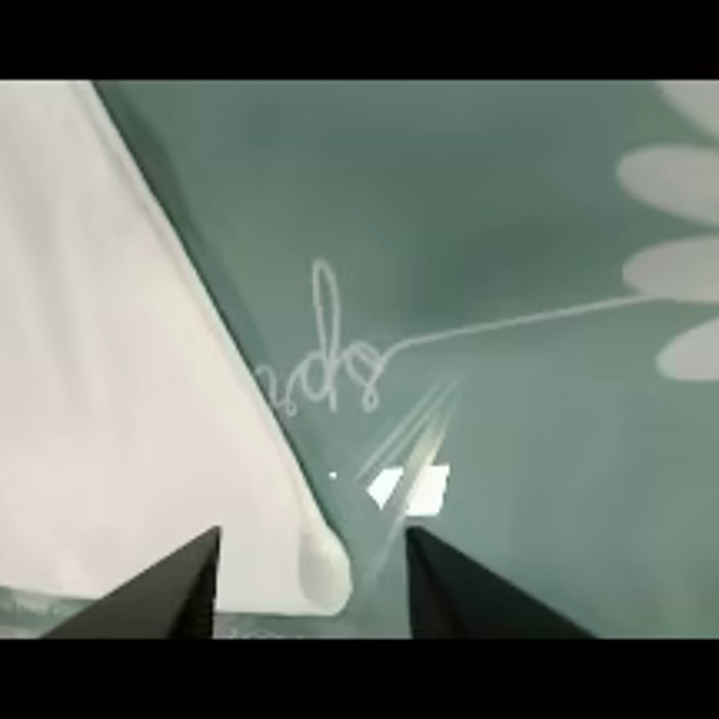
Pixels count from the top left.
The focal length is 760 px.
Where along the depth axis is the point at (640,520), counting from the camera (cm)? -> 20.8 cm or so.
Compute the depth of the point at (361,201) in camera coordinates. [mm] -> 200 mm, roughly.
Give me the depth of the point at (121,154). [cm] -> Its depth is about 23.0 cm.
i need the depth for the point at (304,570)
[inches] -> Depth: 11.3 in.
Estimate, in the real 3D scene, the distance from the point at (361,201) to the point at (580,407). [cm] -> That's roughly 7.8 cm.
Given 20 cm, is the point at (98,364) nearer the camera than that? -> no
